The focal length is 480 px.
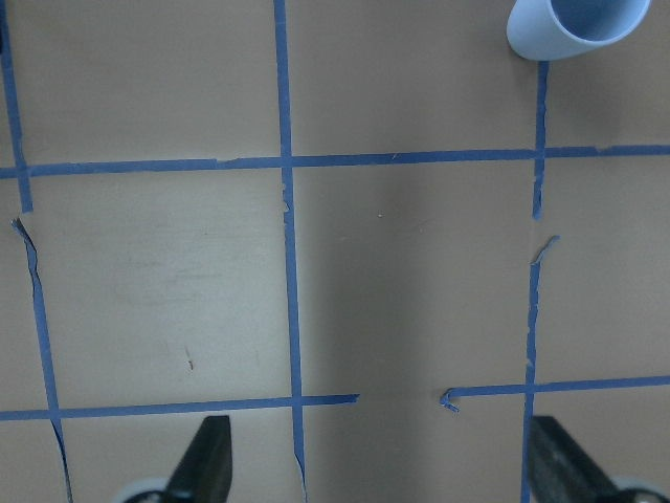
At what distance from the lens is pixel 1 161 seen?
437 millimetres

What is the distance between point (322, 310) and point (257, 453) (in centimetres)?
16.6

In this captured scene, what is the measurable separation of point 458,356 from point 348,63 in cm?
30.4

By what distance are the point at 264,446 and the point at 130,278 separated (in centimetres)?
21.7

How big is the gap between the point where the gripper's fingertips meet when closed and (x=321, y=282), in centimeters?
31.4

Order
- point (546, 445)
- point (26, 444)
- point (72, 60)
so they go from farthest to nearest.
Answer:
point (26, 444) > point (72, 60) > point (546, 445)

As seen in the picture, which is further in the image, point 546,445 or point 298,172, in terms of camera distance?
point 298,172

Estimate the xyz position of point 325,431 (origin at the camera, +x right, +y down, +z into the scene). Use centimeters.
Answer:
(-1.5, 18.6, 49.9)

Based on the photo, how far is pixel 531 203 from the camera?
1.536 ft

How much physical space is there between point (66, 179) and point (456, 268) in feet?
1.234

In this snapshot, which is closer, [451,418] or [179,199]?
[179,199]

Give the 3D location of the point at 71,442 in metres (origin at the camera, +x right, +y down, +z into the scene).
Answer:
(-0.271, 0.194, 0.488)

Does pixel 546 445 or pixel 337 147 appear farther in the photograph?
pixel 337 147

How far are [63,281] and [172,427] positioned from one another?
7.03 inches

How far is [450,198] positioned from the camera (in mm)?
464

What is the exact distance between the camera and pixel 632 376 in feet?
1.658

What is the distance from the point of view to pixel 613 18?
372 mm

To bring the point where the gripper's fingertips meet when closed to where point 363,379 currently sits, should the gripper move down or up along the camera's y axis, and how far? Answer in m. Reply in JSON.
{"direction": "down", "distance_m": 0.073}

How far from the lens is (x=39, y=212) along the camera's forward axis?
0.446m

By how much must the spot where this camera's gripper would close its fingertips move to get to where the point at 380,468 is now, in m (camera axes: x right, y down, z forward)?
(0.031, 0.171, 0.349)

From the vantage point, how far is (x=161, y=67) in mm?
430

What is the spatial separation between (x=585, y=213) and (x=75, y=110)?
0.486 m

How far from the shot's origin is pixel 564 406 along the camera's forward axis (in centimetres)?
50.7

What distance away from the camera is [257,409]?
491 millimetres

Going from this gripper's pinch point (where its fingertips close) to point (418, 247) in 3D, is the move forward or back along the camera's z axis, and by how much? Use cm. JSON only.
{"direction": "forward", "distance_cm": 31.0}

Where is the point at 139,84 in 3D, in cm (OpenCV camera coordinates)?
(-17.8, -14.8, 43.2)

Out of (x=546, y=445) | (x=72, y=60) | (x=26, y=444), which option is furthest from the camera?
(x=26, y=444)
